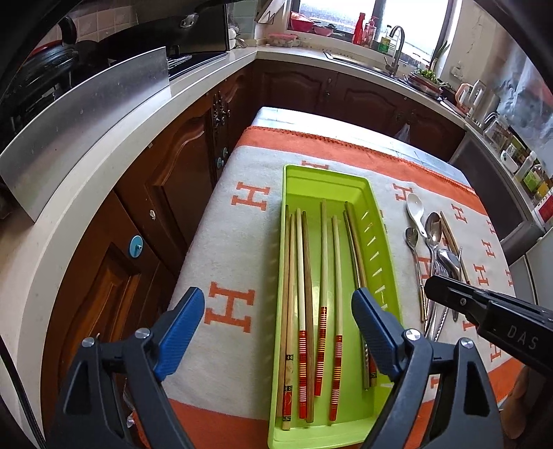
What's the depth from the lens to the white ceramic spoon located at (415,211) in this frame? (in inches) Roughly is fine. 12 in
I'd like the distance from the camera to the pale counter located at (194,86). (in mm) 304 mm
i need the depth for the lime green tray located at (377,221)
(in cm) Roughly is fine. 23 cm
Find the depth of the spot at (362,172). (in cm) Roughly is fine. 35 cm
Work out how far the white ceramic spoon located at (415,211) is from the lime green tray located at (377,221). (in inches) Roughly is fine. 6 in
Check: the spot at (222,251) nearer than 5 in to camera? No
